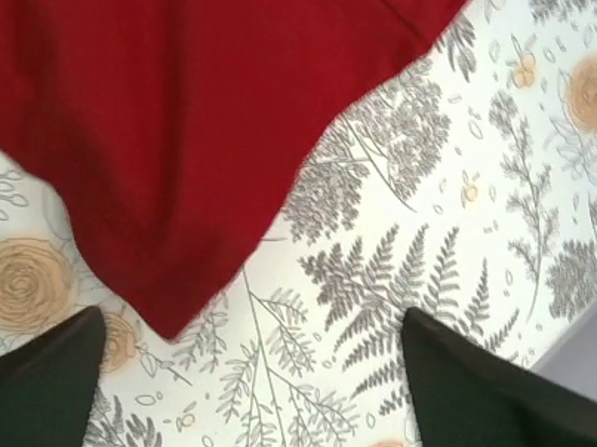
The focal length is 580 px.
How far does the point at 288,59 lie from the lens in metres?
0.242

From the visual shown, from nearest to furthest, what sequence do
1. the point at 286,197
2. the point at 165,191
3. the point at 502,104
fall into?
the point at 165,191 → the point at 286,197 → the point at 502,104

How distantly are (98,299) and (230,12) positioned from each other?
127mm

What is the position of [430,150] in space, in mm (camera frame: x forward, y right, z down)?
(288, 63, -36)

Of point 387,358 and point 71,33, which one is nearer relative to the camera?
point 71,33

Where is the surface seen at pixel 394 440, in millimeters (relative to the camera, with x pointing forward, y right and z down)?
(325, 53, 120)

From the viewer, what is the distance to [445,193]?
29.8cm

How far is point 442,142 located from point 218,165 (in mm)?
116

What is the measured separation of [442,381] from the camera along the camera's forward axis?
0.105 m

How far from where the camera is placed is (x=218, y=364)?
26.6 cm

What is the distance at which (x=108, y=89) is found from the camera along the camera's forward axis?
213 millimetres

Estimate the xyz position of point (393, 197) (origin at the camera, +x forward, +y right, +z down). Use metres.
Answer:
(0.285, 0.045, -0.012)

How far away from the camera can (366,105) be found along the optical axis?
0.874 feet

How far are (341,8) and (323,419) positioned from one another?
19.9 centimetres

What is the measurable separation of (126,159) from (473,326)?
21.2 cm

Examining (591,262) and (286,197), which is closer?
(286,197)

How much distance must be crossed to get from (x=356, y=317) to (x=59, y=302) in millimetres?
142

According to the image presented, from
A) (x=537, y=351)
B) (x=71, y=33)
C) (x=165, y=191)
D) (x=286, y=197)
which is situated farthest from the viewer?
(x=537, y=351)

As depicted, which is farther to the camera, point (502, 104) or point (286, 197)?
point (502, 104)

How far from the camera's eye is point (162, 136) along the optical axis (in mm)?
226

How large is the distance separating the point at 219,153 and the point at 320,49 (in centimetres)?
6.2

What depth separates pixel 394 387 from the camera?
0.316 meters

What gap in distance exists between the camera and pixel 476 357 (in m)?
0.102
